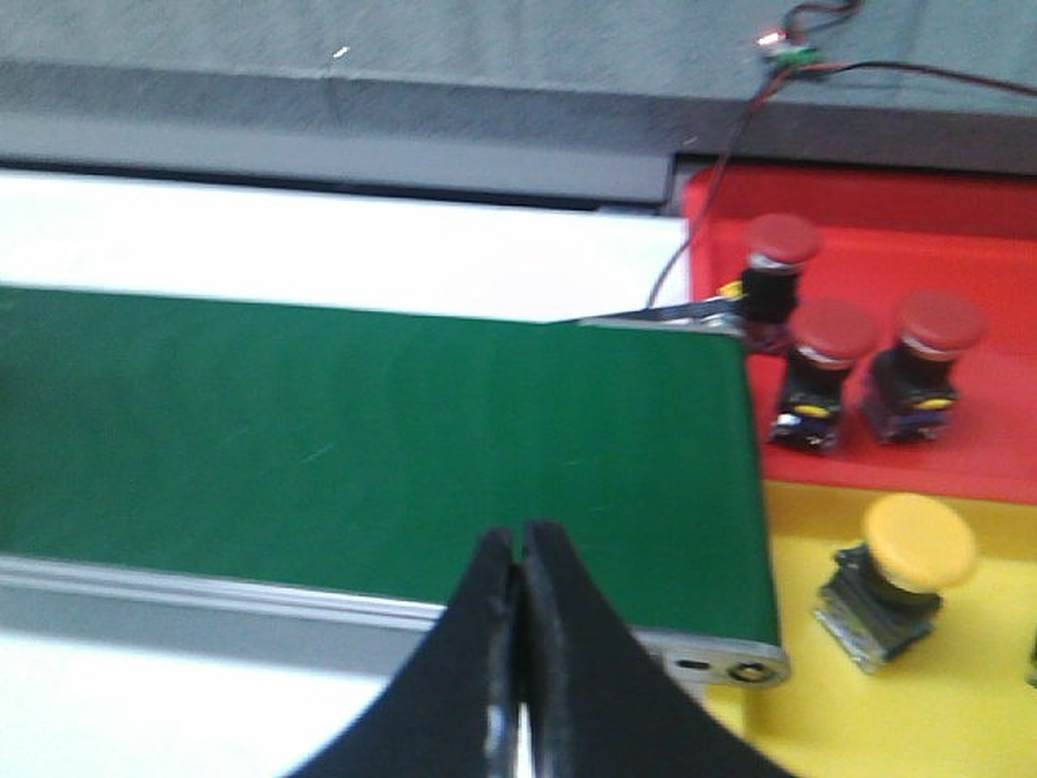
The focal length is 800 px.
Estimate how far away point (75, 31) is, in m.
0.54
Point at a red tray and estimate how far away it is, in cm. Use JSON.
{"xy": [901, 234], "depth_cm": 52.7}
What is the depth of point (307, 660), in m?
0.34
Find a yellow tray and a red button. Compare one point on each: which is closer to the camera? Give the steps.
Yellow tray: at (945, 712), depth ≈ 31.9 cm
Red button: at (786, 239), depth ≈ 40.5 cm
Compare the depths: 31.9 < 40.5
Answer: yellow tray
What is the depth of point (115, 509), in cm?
30.9
